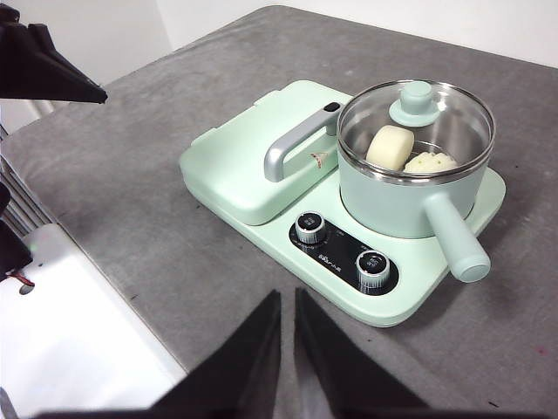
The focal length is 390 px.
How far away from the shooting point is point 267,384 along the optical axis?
0.09 meters

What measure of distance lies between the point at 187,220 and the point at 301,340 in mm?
482

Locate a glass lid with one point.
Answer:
(417, 122)

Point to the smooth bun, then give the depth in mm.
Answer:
[391,145], 422 mm

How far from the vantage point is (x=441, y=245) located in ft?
1.12

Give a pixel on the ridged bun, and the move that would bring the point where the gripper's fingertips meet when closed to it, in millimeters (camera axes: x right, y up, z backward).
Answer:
[429,162], offset (144, 76, -277)

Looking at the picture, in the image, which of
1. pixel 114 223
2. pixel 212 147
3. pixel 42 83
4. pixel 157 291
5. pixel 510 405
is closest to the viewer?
pixel 42 83

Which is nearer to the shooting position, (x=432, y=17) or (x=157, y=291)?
(x=157, y=291)

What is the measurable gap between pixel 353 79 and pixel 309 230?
0.46 meters

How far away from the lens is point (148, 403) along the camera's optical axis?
15.49 inches

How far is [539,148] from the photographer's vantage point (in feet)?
1.87

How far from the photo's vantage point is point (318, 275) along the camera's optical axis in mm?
405

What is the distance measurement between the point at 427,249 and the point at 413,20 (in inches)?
25.47

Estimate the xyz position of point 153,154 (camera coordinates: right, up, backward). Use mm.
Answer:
(-228, 92, -681)

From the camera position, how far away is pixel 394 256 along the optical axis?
0.41 m

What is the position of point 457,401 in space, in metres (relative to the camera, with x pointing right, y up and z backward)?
(0.156, -0.175, -0.359)

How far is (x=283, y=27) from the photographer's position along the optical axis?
0.98 meters

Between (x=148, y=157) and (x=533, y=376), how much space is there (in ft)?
2.00

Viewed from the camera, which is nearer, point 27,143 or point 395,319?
point 395,319

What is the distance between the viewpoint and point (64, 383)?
1.372 ft
